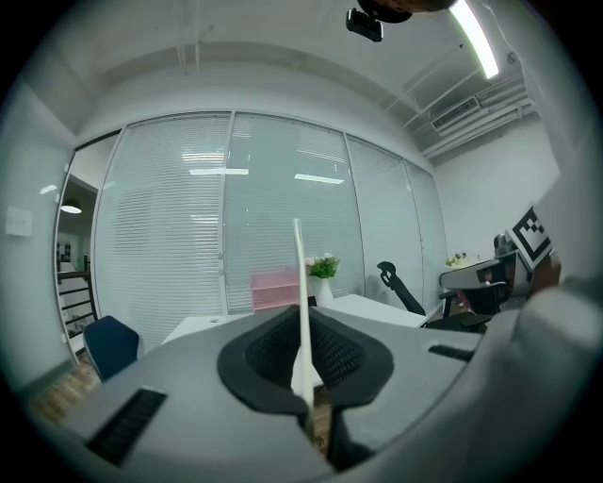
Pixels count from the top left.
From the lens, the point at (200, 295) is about 72.8 cm away.
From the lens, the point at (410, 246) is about 146.2 cm away.
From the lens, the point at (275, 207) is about 94.2 cm away.
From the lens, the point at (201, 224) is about 77.1 cm away.
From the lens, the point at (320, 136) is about 115.7 cm away.
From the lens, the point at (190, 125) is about 76.5 cm away.
